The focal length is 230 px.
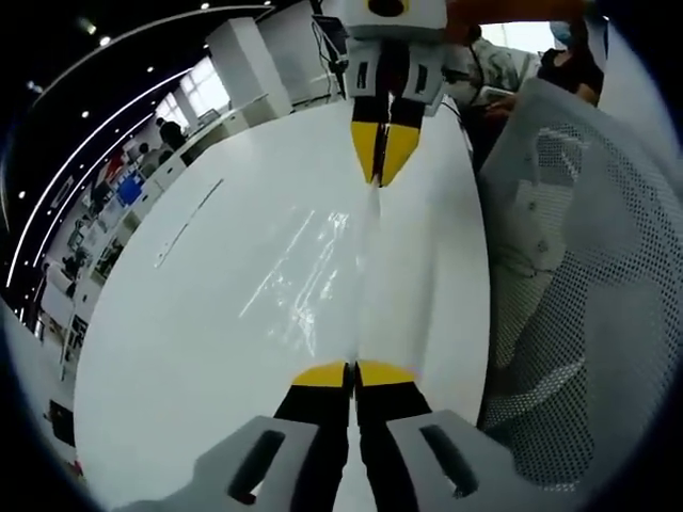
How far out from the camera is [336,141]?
17.19 inches

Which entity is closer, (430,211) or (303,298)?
(303,298)

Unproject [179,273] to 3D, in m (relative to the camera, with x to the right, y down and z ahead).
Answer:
(-0.306, 0.028, 0.326)

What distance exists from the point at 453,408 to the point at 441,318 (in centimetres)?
7.7

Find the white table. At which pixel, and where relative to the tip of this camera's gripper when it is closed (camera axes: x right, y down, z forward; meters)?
(203, 320), offset (-0.189, 0.032, 0.121)

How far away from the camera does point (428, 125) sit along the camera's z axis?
1.277 ft

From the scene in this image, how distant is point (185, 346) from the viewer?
0.227m

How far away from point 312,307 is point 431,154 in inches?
11.56

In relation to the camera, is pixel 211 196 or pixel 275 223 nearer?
pixel 275 223

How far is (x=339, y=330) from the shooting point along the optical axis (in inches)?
7.66

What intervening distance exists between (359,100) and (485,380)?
23.6cm

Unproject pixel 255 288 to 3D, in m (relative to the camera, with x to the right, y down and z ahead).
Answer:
(-0.111, 0.036, 0.252)

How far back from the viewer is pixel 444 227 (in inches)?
9.01

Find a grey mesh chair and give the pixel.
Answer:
(575,288)

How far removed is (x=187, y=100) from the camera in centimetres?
340.4

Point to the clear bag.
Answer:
(368, 272)

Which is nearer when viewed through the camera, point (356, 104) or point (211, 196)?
point (356, 104)

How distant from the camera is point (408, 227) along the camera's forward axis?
24.3 cm

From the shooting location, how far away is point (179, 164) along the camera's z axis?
5.859ft

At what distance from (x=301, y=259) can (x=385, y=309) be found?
0.117m
